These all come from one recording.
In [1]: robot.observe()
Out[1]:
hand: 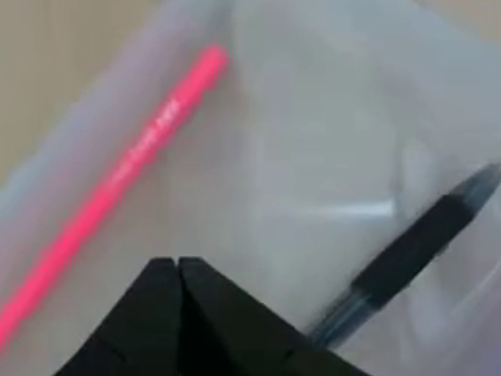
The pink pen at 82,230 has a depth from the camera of 18.9 centimetres.
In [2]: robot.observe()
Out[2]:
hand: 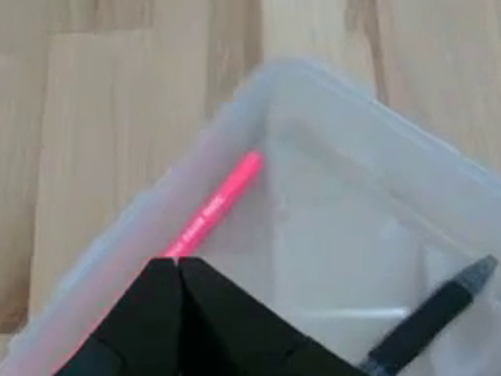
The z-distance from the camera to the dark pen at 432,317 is 22.8 centimetres.
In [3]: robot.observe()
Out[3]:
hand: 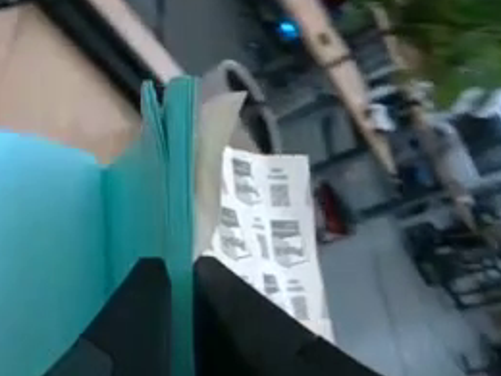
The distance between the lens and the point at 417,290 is 462.9 centimetres.
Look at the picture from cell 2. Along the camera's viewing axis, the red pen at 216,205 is 24.0 centimetres out.
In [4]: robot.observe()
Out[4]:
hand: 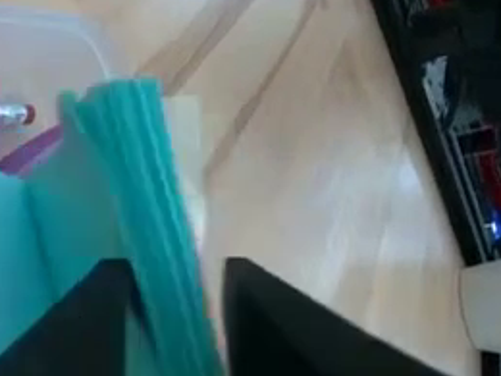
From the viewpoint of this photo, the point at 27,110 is 20.4 centimetres away.
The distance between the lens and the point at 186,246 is 9.8 centimetres.
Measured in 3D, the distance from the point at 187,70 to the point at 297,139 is 13.2 centimetres.
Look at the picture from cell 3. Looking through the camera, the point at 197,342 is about 9.1 centimetres away.
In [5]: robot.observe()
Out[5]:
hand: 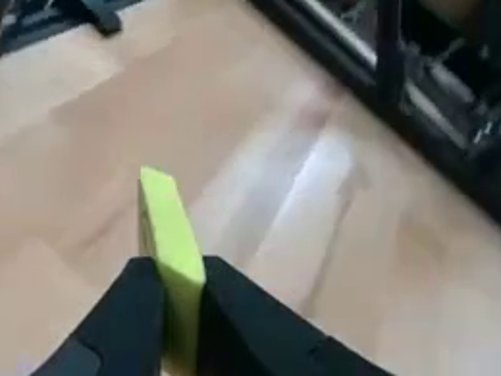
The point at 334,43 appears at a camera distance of 68.6 centimetres.
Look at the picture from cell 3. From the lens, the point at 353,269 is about 401.2 centimetres away.
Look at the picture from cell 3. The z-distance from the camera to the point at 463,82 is 64.6 centimetres.
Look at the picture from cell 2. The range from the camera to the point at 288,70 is 26.1 centimetres.
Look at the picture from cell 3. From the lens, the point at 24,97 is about 55.9 centimetres away.
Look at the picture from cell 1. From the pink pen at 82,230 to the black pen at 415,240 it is 9.8 centimetres.
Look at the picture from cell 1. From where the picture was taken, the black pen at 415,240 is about 19.1 centimetres away.
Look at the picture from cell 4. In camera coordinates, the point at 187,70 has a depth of 31.5 centimetres.
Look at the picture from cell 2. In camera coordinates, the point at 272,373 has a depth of 6.8 centimetres.
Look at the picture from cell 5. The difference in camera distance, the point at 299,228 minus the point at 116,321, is 35.4 centimetres.
